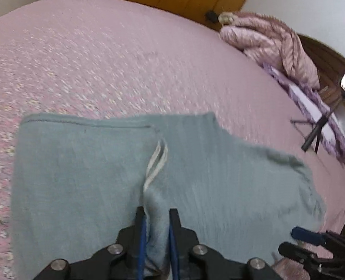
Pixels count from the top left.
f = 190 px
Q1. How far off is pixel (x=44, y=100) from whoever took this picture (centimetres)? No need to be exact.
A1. about 19 centimetres

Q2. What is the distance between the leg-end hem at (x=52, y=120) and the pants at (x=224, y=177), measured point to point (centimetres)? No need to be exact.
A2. about 20 centimetres

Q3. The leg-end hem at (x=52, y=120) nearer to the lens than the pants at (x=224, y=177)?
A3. yes

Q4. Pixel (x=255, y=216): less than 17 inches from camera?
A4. yes

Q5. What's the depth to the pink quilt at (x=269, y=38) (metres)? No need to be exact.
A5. about 1.05 metres

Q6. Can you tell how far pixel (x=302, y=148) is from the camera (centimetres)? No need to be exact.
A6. about 47 centimetres

